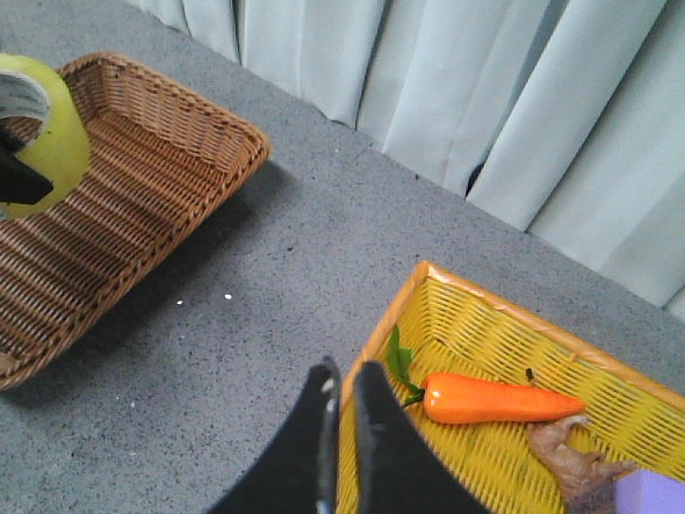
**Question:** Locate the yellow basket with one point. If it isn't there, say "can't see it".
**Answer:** column 476, row 332

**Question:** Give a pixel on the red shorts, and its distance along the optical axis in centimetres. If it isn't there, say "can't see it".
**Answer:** can't see it

